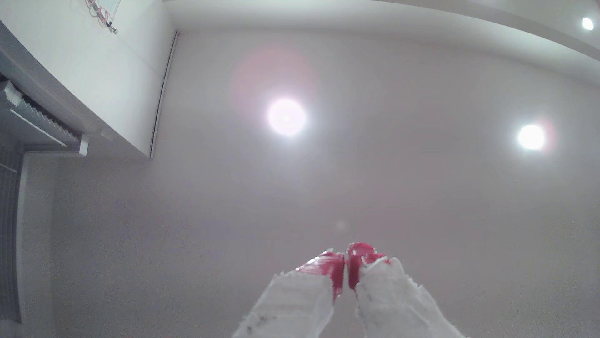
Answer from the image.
Looking through the camera, the point at (430,183) is about 1.44 m away.
The distance between the camera and the bright lamp at (286,117) comes out to 1.49 m.
The point at (414,140) is at a depth of 1.48 m.
The point at (411,107) sits 1.51 m from the camera.
Measured from the camera, the point at (478,108) is 1.52 m away.
The point at (282,30) has a depth from the camera of 1.56 m.
The distance of the point at (430,183) from the bright lamp at (286,117) is about 0.61 m.
